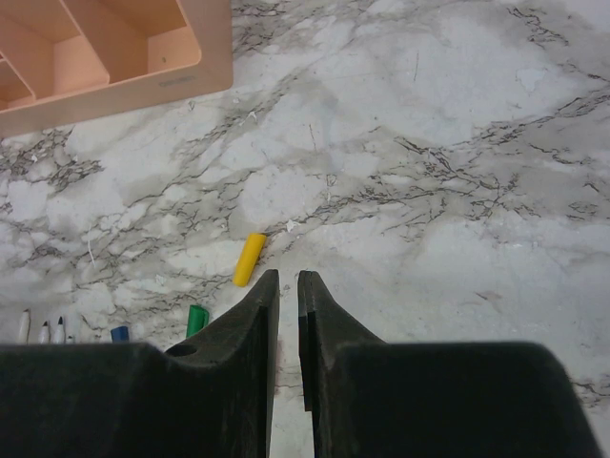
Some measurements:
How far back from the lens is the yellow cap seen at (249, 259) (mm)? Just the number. 270
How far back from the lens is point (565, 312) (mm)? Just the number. 213
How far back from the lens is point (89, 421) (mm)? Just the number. 31
